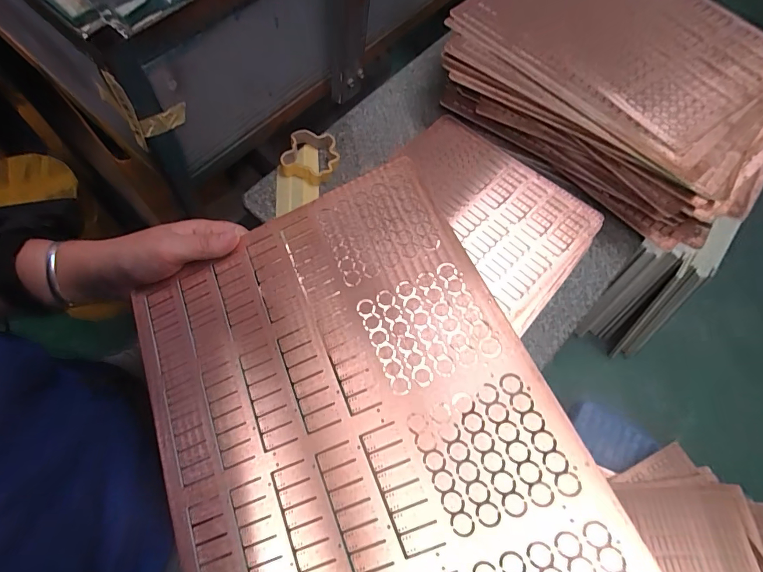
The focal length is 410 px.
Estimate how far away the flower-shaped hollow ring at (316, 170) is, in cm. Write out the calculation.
Endpoints: (279, 158), (339, 158)
True span ≈ 7.9 cm
Apparent span = 339 - 279 = 60 px
Distance = focal length * true span / apparent span = 410 * 7.9 / 60 = 54.0 cm
